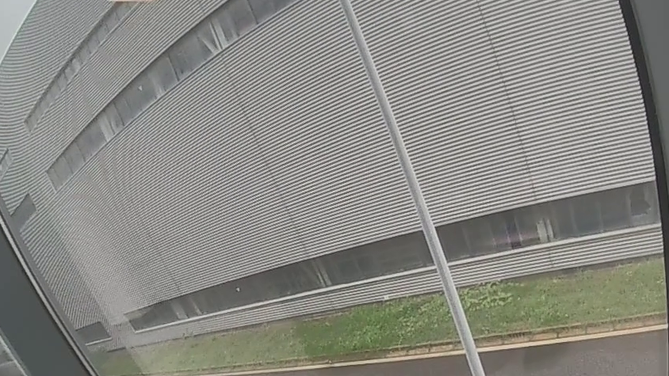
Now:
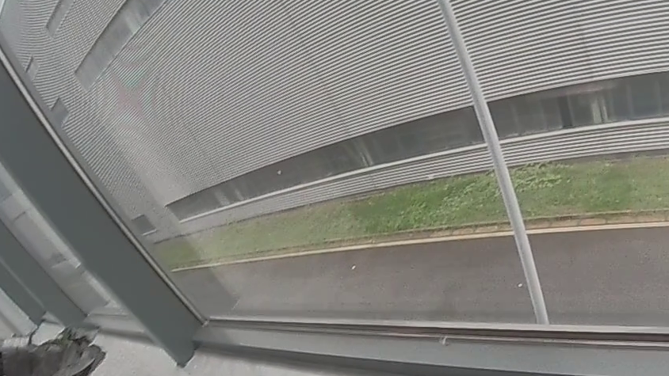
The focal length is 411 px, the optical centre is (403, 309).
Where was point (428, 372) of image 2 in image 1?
out of view
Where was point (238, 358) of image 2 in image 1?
out of view
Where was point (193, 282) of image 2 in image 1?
out of view
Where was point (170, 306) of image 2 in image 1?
out of view
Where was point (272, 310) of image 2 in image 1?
out of view
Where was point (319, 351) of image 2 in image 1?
out of view
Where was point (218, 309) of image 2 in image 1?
out of view
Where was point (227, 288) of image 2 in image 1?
out of view
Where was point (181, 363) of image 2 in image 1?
out of view
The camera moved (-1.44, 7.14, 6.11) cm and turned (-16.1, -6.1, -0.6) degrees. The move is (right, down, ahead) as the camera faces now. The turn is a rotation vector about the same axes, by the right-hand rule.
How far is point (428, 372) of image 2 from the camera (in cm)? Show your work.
In image 1: out of view, so can't triangulate
Estimated depth ≈ 77.4 cm
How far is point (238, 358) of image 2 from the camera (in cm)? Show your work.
In image 1: out of view, so can't triangulate
Estimated depth ≈ 110.0 cm
